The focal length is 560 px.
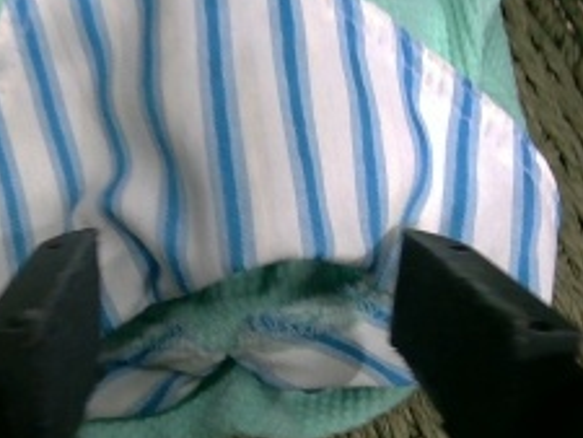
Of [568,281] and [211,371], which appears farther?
[568,281]

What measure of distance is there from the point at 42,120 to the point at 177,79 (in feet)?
0.084

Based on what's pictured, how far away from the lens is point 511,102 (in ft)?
0.519

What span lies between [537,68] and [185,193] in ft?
0.403

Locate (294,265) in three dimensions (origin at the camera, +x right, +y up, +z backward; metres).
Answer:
(0.000, -0.010, -0.120)

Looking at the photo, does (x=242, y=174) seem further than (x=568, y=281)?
No

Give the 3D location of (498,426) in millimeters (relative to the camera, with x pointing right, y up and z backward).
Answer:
(26, -26, -74)

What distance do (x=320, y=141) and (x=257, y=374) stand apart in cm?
5.4

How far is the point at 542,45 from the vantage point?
17.6cm

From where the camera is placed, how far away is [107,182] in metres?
0.096

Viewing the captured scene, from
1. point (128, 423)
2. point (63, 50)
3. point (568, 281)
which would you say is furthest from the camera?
point (568, 281)

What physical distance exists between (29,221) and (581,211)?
0.475 ft

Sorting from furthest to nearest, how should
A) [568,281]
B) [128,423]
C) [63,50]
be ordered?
[568,281], [128,423], [63,50]

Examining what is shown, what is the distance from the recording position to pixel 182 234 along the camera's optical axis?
0.339 ft

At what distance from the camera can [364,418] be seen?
0.444 feet

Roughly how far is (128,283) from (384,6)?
0.269ft

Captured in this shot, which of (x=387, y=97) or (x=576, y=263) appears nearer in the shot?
(x=387, y=97)

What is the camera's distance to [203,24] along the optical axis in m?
0.094

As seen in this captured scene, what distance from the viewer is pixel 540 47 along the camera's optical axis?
176mm

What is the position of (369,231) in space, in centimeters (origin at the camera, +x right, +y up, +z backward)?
(1.3, -0.2, -10.1)

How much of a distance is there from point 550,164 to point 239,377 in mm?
105

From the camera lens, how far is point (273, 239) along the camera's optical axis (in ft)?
0.350

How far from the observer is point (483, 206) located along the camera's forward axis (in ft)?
0.337
